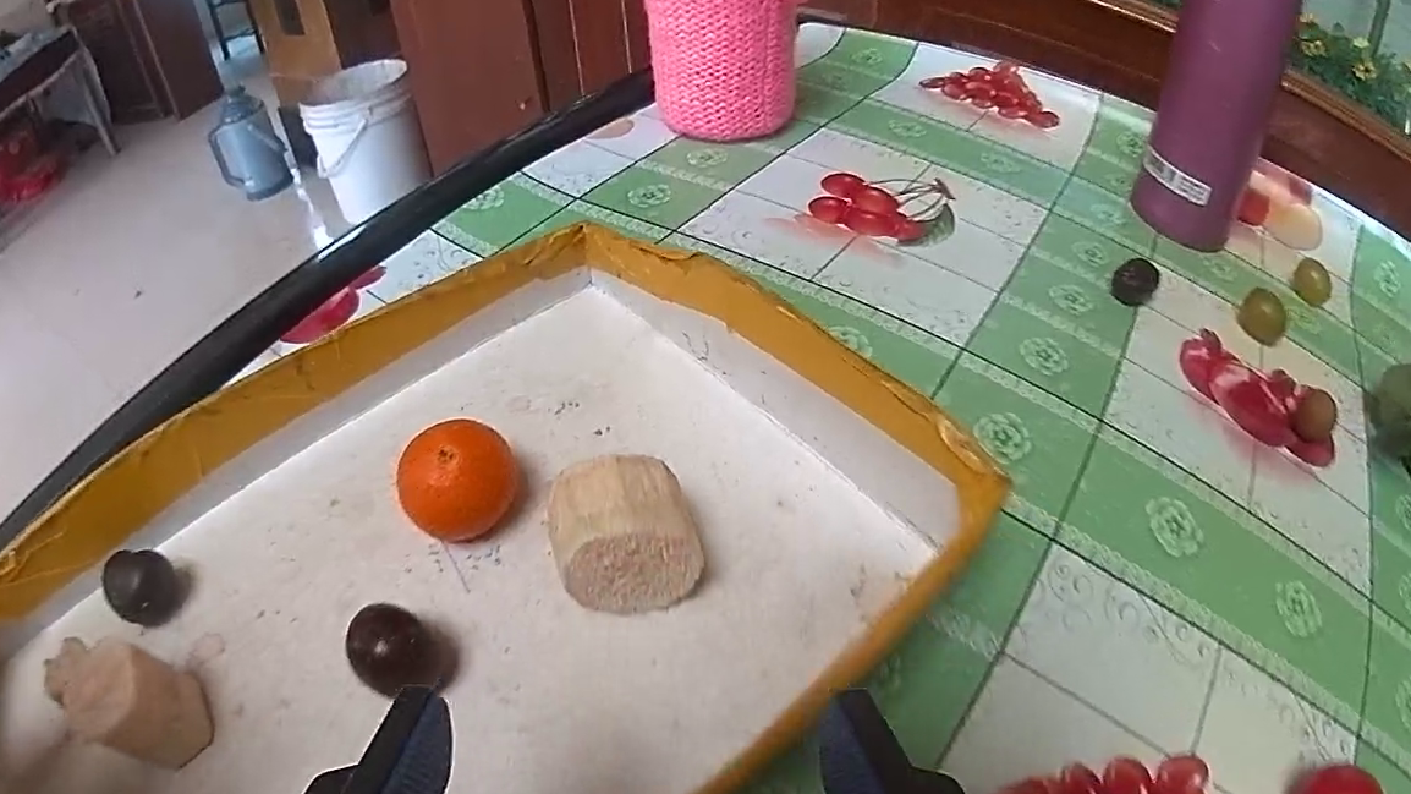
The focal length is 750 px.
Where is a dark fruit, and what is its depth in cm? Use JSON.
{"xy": [139, 580], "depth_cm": 20.1}
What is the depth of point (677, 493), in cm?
19.6
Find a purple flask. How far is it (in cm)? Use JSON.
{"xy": [1226, 144], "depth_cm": 24.9}
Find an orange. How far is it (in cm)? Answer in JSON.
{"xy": [459, 470], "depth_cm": 20.4}
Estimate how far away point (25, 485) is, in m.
1.377
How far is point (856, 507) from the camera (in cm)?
21.6
